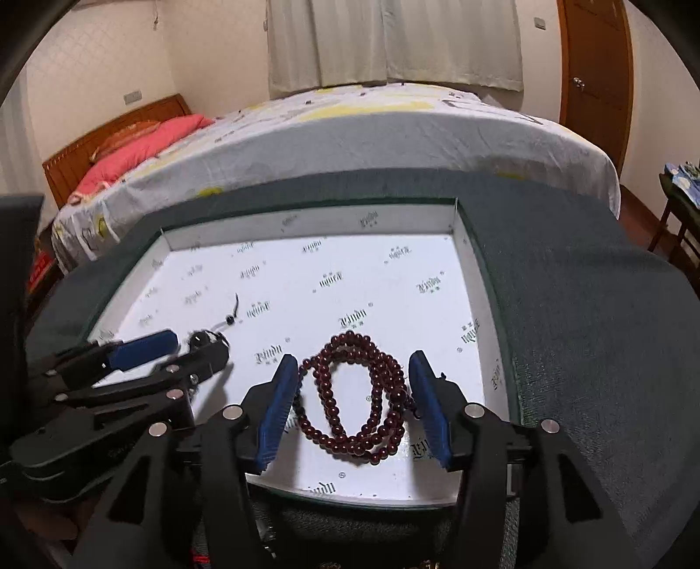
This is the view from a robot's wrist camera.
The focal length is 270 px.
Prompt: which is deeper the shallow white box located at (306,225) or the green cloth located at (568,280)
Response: That would be the shallow white box.

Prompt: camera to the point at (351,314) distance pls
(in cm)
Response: It's about 18 cm away.

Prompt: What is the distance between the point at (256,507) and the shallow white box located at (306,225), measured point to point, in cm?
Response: ~22 cm

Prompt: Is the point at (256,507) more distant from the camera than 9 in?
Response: No.

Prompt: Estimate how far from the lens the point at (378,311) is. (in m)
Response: About 0.17 m.

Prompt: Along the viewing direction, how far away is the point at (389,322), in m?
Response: 0.17 m, roughly.

